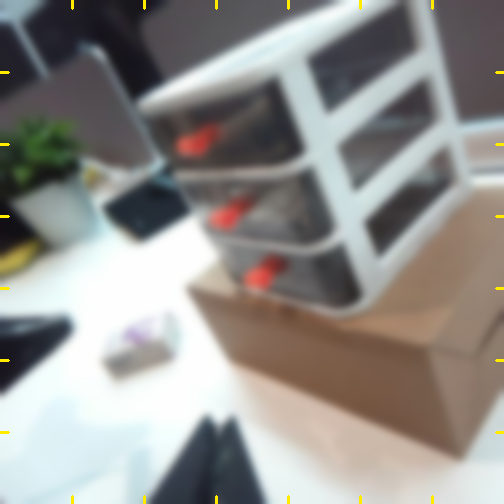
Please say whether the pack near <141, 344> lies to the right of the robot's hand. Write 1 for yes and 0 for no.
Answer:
0
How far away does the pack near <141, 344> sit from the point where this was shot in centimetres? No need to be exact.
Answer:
Approximately 49 cm
